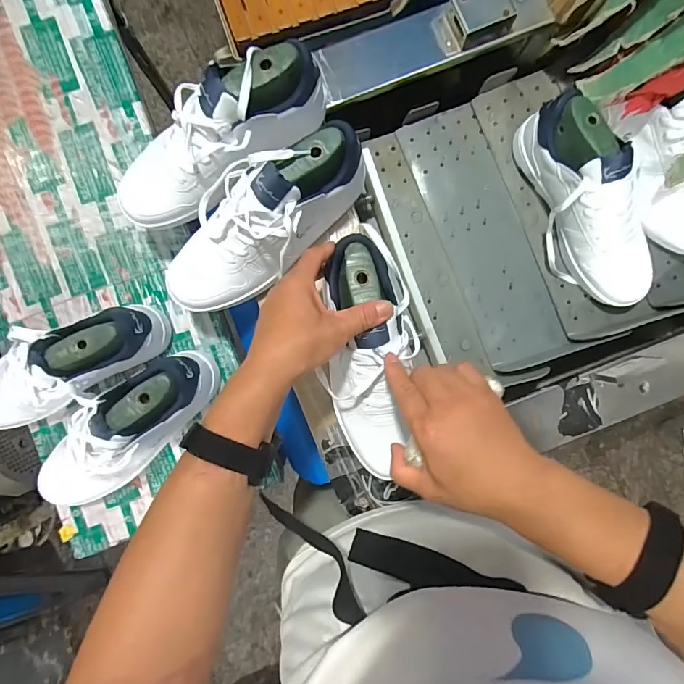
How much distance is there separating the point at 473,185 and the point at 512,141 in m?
0.08

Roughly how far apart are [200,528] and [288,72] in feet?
1.46

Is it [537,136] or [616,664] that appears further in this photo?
[537,136]

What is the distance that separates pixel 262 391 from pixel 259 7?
0.67m

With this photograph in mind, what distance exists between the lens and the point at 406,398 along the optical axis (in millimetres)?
387

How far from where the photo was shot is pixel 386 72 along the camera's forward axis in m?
0.59

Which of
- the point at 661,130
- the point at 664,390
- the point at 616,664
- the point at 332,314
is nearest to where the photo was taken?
the point at 616,664

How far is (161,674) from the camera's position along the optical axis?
0.27 m

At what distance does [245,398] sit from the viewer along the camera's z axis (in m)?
0.34

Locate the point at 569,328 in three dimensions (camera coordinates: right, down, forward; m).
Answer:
(0.327, -0.019, 0.626)

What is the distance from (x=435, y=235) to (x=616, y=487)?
1195 millimetres

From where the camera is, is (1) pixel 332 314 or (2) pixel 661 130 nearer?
(1) pixel 332 314

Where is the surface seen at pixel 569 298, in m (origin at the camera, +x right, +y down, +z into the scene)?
(0.324, -0.062, 0.619)

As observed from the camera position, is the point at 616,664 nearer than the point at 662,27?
Yes

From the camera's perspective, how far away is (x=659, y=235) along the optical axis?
1.933 ft

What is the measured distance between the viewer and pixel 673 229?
58.1cm

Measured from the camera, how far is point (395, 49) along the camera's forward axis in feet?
1.91

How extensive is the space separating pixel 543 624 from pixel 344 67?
0.64 meters

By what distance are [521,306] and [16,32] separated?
824mm

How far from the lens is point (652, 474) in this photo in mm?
1355

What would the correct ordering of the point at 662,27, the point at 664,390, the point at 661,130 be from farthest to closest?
the point at 664,390
the point at 661,130
the point at 662,27

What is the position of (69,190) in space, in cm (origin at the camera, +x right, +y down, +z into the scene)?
(-39.4, -22.0, 62.9)

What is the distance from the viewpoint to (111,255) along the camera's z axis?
0.63m
